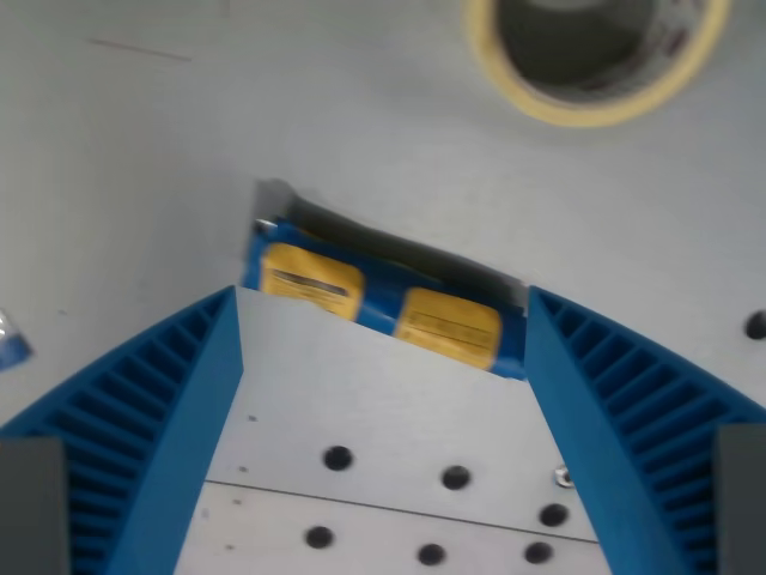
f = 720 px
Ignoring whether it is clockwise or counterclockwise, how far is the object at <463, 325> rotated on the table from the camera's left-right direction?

19 degrees

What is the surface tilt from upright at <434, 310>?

54 degrees

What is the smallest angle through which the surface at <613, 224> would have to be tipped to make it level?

0 degrees

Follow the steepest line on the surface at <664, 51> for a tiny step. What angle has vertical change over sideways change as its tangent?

89 degrees

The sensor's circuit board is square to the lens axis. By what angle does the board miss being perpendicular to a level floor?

66 degrees

